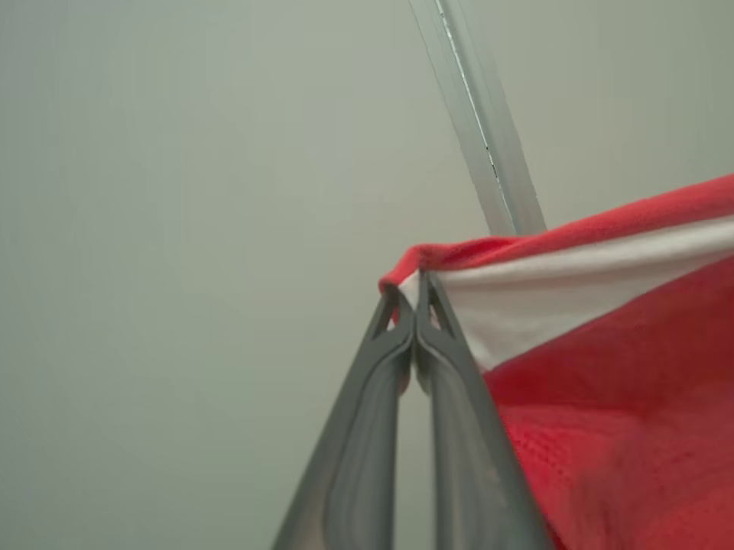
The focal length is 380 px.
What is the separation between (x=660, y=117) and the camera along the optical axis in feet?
1.37

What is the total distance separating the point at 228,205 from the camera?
1.357ft

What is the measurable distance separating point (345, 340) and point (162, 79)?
1.119 feet

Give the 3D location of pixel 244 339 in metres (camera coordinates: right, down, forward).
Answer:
(-0.136, 0.072, 0.431)

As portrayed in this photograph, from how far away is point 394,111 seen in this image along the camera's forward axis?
407mm

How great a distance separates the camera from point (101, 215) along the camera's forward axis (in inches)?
16.18

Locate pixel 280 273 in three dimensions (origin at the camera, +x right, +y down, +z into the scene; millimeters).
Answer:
(-94, -2, 424)

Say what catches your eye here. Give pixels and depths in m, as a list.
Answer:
- metal strip (481, 137): 0.417 m

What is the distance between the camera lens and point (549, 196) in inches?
16.96

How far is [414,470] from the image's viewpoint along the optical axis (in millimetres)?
458

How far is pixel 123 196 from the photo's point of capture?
0.41 m

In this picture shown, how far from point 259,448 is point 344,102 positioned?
406 mm

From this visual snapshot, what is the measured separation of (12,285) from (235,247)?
0.792ft

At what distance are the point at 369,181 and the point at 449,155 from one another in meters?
0.10

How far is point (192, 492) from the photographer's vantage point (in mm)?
452
